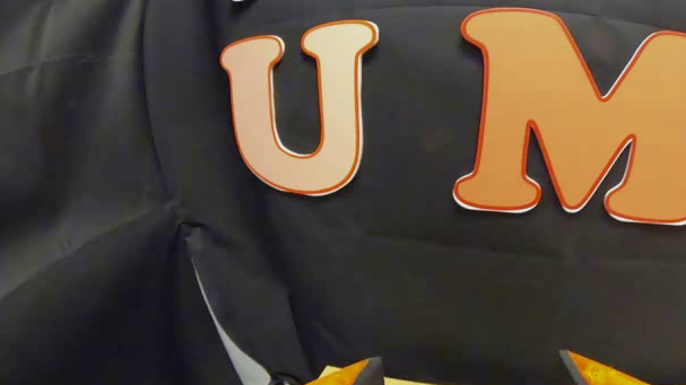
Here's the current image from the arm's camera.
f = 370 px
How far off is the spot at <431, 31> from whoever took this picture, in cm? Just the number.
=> 45.0
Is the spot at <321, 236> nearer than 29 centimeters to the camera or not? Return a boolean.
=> false
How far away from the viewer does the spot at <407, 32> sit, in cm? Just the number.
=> 46.6
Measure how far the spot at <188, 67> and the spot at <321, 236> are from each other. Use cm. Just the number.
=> 52.4
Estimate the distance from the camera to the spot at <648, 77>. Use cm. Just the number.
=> 32.5
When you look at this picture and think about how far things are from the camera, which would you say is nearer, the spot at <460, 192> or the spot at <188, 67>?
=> spot at <460, 192>
